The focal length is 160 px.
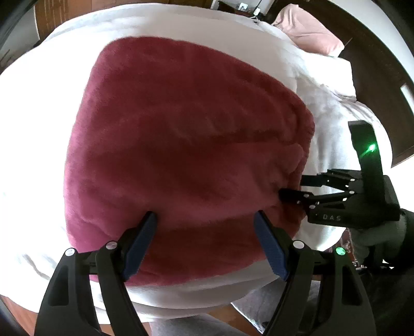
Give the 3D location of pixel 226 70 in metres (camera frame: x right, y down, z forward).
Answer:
(0.020, -0.103, 0.138)

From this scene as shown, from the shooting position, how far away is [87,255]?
2.45 inches

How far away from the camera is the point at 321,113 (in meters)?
0.339

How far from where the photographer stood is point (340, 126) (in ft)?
1.066

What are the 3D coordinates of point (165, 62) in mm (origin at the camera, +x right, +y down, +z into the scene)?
(-36, -98, 114)

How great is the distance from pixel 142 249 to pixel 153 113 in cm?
9.6

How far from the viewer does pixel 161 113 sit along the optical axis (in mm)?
114

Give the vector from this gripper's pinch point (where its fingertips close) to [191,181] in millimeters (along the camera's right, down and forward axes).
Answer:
(-12, -27, -2)

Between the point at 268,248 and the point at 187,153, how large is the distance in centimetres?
9.3

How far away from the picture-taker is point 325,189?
276mm

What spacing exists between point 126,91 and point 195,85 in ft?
0.199

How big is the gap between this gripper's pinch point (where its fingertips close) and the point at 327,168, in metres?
0.329

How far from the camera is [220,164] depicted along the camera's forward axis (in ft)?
0.445

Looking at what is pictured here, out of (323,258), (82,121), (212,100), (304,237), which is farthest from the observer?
(304,237)

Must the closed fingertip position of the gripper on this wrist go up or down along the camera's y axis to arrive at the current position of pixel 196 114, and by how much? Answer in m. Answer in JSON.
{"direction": "up", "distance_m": 0.083}

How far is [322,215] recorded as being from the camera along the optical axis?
0.138m

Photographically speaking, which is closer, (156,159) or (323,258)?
(323,258)

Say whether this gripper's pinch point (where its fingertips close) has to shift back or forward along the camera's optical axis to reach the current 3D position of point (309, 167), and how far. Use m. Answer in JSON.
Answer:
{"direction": "forward", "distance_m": 0.147}

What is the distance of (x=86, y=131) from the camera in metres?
0.095

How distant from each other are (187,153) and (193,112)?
34 millimetres

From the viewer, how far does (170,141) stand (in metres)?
0.121

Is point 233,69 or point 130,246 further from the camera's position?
point 233,69

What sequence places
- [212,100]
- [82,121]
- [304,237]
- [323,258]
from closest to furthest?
[323,258]
[82,121]
[212,100]
[304,237]

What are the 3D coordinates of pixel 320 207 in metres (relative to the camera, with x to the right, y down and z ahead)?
(0.127, 0.040, 0.142)

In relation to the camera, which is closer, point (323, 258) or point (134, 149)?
point (323, 258)

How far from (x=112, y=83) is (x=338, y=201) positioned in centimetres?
26.0

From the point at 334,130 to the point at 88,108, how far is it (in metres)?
0.501
